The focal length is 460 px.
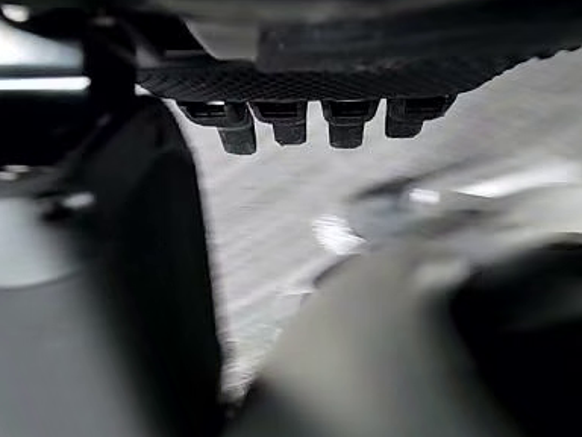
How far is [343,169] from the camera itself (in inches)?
25.07

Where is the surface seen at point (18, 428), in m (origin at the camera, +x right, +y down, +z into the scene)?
(-0.037, 0.028, 0.063)

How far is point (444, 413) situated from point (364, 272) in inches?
2.05

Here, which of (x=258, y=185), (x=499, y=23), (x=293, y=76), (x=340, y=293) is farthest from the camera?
(x=258, y=185)

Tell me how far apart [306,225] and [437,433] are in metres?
0.575

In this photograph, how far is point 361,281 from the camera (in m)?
0.126

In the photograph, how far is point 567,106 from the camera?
1.899 feet

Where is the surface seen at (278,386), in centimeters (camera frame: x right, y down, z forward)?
(-0.3, 3.5, 9.5)

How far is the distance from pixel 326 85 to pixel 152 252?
44 millimetres

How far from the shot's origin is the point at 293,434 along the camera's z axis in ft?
0.271

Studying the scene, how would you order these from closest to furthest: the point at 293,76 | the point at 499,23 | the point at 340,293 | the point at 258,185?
the point at 499,23 → the point at 293,76 → the point at 340,293 → the point at 258,185

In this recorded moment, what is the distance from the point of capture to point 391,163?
62.4 cm

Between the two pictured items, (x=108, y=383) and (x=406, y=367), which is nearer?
(x=108, y=383)

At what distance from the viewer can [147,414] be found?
65 millimetres

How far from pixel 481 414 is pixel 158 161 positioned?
2.91 inches

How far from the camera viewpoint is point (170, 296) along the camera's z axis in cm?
6.5

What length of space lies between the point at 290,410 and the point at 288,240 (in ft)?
1.892

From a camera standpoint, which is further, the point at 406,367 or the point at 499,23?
the point at 406,367

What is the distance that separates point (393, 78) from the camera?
0.273ft

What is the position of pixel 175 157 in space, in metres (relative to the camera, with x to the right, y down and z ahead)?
(-0.016, -0.009, 0.066)

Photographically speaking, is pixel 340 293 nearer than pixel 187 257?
No

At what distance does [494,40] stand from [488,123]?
1.971 ft

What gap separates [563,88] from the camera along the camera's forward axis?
0.577 metres
